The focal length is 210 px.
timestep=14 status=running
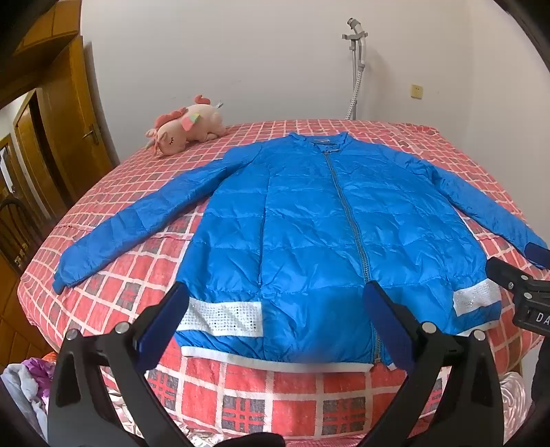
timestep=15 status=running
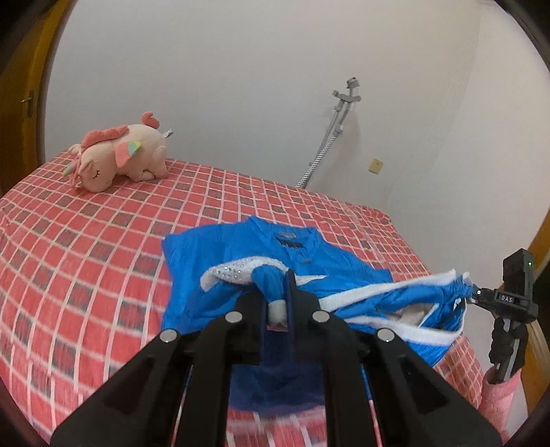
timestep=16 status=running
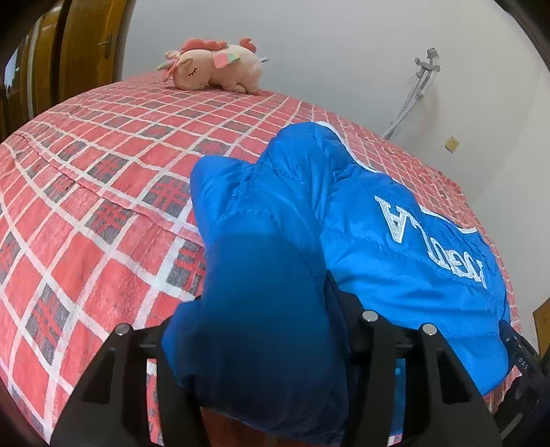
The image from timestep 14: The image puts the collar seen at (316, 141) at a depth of 56.9cm.
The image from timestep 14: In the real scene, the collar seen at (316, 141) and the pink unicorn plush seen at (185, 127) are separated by 44.1cm, point to point.
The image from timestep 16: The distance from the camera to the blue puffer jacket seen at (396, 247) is 13.7cm.
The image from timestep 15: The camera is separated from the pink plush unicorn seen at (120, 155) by 37.9cm.
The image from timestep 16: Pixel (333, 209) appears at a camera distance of 14.8cm.
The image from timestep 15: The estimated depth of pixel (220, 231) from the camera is 41.0cm.
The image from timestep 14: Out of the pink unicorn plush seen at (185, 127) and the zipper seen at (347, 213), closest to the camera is the zipper.
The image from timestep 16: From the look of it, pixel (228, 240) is 10.3cm from the camera.
